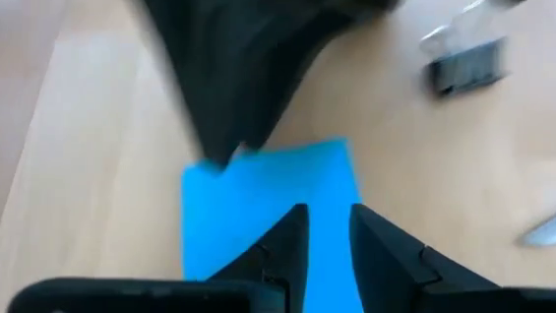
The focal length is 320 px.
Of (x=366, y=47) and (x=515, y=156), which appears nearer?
(x=515, y=156)

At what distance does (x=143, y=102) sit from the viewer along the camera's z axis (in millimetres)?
162

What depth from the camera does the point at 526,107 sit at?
6.13 inches

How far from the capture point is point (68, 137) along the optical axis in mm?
156

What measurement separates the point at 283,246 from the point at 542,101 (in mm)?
166

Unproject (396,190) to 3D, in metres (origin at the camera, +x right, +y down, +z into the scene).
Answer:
(0.054, 0.015, 0.142)

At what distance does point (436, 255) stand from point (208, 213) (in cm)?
9.8

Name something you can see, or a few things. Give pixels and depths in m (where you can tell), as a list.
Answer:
- block (272, 220)
- black binder clip (468, 68): 0.162 m

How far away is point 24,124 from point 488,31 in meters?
0.248

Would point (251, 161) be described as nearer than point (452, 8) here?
Yes

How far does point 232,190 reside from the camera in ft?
0.473

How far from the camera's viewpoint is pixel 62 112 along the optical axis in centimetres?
16.1

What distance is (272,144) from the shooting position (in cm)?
15.3

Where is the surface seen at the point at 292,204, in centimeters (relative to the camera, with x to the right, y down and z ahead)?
(0.7, 2.1, 14.1)

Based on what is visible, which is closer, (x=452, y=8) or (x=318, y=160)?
(x=318, y=160)

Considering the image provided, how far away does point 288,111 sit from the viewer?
158 millimetres

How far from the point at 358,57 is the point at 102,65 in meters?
0.134

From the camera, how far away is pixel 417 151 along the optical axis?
14.9 centimetres
